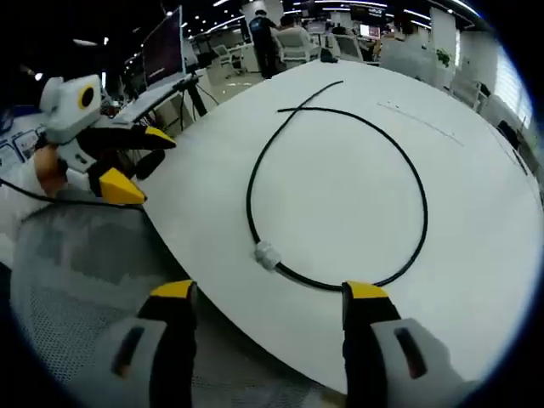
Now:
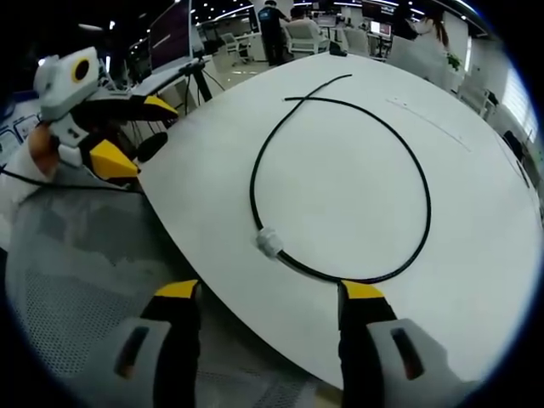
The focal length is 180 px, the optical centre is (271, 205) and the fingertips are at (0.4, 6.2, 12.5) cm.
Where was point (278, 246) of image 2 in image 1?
[276, 259]
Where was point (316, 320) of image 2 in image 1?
[316, 328]
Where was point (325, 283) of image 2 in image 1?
[323, 292]
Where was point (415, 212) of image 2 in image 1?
[411, 214]
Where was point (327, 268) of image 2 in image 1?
[324, 277]
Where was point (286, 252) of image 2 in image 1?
[284, 264]
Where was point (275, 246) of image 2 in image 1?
[273, 258]
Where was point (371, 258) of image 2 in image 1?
[369, 263]
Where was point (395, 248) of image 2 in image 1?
[393, 252]
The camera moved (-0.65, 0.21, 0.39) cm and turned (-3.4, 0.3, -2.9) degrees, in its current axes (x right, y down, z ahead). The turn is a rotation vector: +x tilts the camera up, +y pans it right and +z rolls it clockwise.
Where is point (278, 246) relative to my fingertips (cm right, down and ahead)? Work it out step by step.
Same point in image 1: (276, 259)
Lens distortion: small
With the camera's turn undone = (276, 259) rotated by (3.4, -0.3, 2.9) degrees = (273, 248)
Shift in x = 273 - 278 = -5 px, too small to triangulate
Depth ≈ 19.9 cm
Right of the camera = (x - centre x) × depth / focal length = (278 - 271) × 19.9 / 180 = 0.8 cm
Down from the camera = (y - centre y) × depth / focal length = (246 - 205) × 19.9 / 180 = 4.5 cm
Offset = (right, down, depth) - fingertips = (0.8, 4.5, 19.9) - (0.4, 6.2, 12.5) = (0.4, -1.7, 7.4) cm
Would the fingertips close on that exact spot? no
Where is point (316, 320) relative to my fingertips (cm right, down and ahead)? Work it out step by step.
Same point in image 1: (316, 328)
Lens distortion: too large to triangulate
Depth ≈ 15.4 cm
Right of the camera ≈ 4.6 cm
Down from the camera ≈ 11.9 cm
Offset = (right, down, depth) - fingertips = (4.6, 11.9, 15.4) - (0.4, 6.2, 12.5) = (4.2, 5.7, 2.9) cm
Would the fingertips close on that exact spot? no
